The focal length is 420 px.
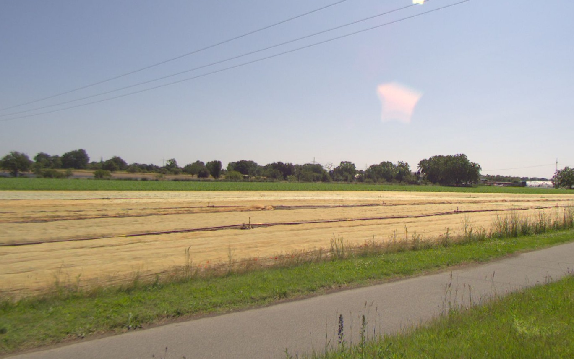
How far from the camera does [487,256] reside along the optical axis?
35.3 ft

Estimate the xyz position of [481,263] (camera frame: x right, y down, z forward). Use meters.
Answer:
(4.93, 2.04, 10.13)

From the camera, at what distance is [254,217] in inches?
962

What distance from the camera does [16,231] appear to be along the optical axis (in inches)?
724

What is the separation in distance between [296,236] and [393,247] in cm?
593

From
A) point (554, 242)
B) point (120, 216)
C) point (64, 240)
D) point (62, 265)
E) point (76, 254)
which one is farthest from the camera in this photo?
point (120, 216)

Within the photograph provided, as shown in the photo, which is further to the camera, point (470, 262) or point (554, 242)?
point (554, 242)

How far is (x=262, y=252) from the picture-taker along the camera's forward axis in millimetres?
11578

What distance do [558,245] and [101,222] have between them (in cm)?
2086

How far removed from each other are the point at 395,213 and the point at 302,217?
7741 mm

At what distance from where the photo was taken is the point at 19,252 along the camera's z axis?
1314cm

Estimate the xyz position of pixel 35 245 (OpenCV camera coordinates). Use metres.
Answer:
(-8.24, 2.08, 14.47)

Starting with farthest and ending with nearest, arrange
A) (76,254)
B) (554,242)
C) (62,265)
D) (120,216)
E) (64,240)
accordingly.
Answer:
(120,216), (64,240), (554,242), (76,254), (62,265)

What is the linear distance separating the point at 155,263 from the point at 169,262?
32 centimetres

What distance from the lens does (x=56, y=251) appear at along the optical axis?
41.1 feet

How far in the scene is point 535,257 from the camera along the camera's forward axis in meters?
10.8

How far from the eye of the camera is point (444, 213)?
29.0m

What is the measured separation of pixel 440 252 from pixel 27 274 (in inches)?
377

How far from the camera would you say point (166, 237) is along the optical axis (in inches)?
641

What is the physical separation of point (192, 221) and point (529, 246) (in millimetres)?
15622

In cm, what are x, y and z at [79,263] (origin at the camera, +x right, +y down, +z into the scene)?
(-491, 193, 1036)

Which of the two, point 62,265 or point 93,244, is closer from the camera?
point 62,265
